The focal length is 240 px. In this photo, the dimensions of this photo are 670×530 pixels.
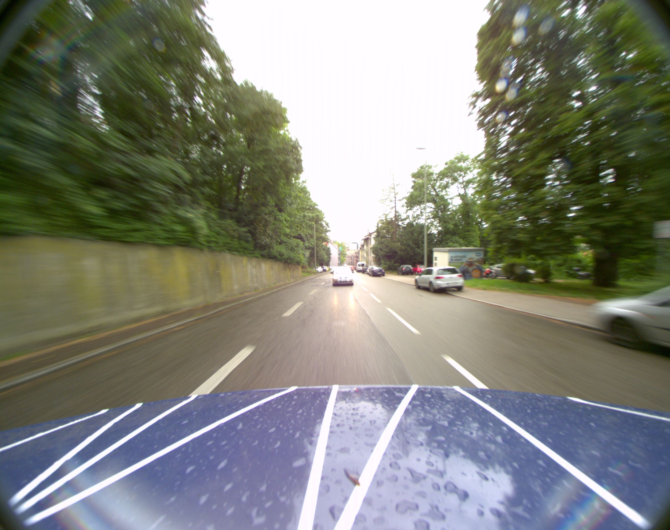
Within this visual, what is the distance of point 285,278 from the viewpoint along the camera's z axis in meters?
23.9

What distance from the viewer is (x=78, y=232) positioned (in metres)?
5.55

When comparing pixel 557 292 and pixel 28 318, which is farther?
pixel 557 292

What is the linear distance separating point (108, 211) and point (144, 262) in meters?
1.84

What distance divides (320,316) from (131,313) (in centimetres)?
548

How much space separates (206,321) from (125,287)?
8.25ft

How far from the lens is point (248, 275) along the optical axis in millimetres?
14931

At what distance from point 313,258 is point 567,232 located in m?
46.9

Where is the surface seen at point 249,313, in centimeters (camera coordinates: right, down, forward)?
(-342, 180, 929)

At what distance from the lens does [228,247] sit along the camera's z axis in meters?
12.5

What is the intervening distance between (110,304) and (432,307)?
1042 centimetres

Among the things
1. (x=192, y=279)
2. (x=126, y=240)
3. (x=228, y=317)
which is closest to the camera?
(x=126, y=240)

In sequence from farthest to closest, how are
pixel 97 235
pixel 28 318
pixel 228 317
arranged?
pixel 228 317
pixel 97 235
pixel 28 318

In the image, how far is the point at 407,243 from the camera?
1511 inches

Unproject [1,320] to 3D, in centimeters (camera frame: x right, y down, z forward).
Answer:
(-594, 93, 418)

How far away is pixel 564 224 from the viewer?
1099 centimetres

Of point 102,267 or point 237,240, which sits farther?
point 237,240

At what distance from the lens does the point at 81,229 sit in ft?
18.4

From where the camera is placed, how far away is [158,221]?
838 cm

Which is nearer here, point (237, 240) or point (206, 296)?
point (206, 296)

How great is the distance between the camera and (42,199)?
4852mm

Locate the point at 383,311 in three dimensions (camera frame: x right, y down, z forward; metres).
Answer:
(1.74, 1.59, 8.62)

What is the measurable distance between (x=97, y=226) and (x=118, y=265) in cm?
111
